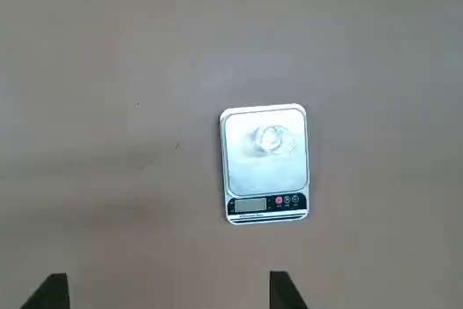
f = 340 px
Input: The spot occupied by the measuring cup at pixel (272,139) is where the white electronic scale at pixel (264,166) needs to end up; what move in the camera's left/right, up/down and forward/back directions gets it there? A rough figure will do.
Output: 0.01 metres to the right; 0.05 metres up; 0.01 metres back.
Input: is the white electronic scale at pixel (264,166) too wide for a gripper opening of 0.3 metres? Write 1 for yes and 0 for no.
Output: 0
